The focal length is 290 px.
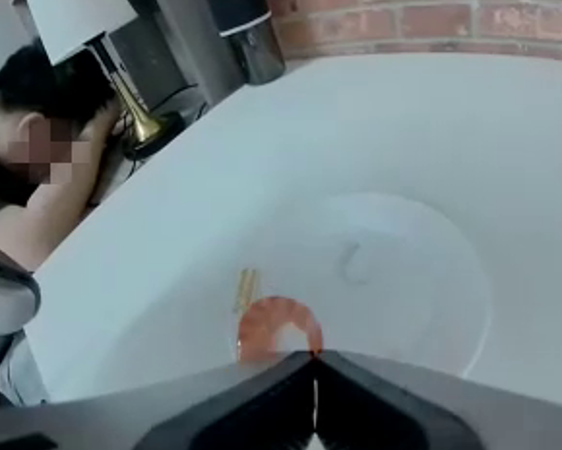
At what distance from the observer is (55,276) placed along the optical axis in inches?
11.47

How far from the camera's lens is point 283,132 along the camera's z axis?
0.326 m

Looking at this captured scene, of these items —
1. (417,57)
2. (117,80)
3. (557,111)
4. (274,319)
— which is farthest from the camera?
(117,80)

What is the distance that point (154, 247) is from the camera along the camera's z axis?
0.857 ft

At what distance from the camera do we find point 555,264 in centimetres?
12.5

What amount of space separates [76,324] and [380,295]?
0.818 feet

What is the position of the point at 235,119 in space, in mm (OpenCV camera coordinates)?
(-67, -151, 404)

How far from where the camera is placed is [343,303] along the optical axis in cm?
15.8

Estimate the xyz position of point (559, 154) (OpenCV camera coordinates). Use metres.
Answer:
(0.221, -0.055, 0.169)

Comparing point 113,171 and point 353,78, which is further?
point 113,171

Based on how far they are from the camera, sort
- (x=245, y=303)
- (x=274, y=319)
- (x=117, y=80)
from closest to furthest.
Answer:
(x=274, y=319) → (x=245, y=303) → (x=117, y=80)

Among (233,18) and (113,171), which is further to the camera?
(113,171)

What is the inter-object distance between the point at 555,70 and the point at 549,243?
0.290m

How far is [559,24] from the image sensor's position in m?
0.224

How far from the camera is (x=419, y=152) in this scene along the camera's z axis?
0.744 feet

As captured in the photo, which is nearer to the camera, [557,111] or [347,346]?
[347,346]

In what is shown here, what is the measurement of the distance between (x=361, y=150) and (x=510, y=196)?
133mm

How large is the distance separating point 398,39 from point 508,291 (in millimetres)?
418

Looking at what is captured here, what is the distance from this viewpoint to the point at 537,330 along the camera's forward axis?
0.110m

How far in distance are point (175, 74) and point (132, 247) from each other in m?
0.610

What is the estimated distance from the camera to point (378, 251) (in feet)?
0.564

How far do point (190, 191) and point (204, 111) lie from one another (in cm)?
29.5

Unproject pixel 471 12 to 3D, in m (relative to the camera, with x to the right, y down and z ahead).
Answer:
(0.254, -0.289, 0.289)
